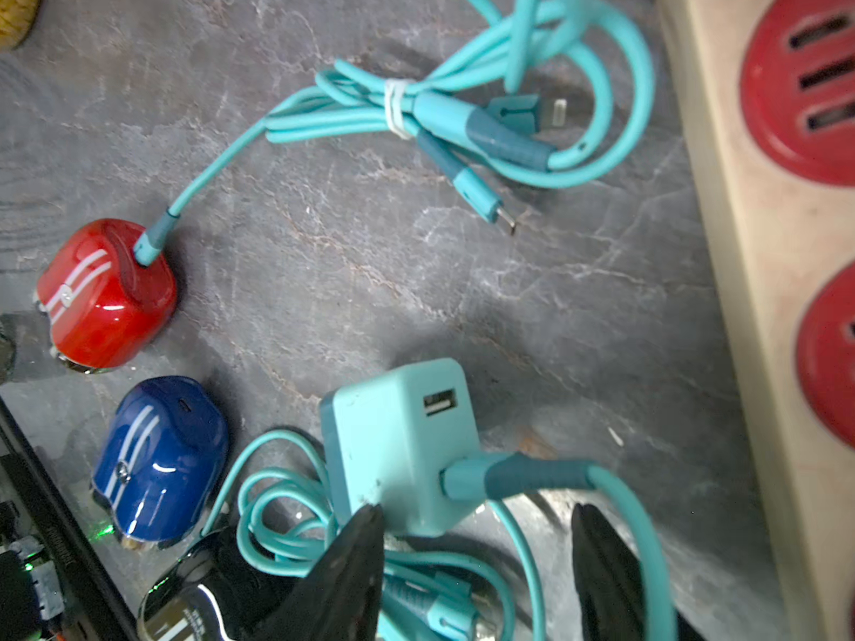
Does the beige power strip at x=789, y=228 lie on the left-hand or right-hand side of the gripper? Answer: right
